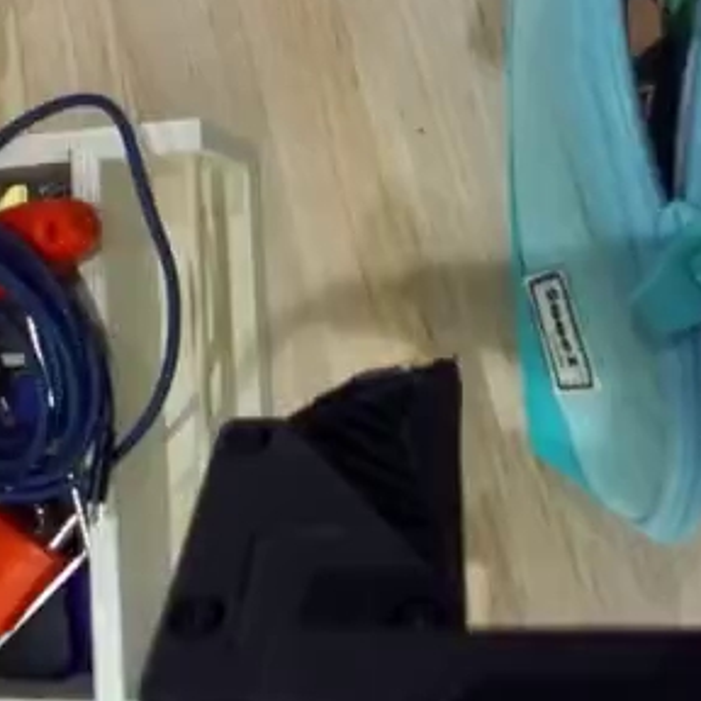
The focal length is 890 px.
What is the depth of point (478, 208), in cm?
28.9
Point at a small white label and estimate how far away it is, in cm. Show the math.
Location: (565, 356)
Opposite edges: (545, 274), (576, 389)
Size in the image = sqrt((576 - 545)**2 + (389 - 274)**2) = 119 px
True size ~ 3.2 cm
Depth = focal length * true size / size in the image = 890 * 3.2 / 119 = 23.9 cm
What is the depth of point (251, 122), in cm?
30.4
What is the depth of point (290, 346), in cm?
30.0
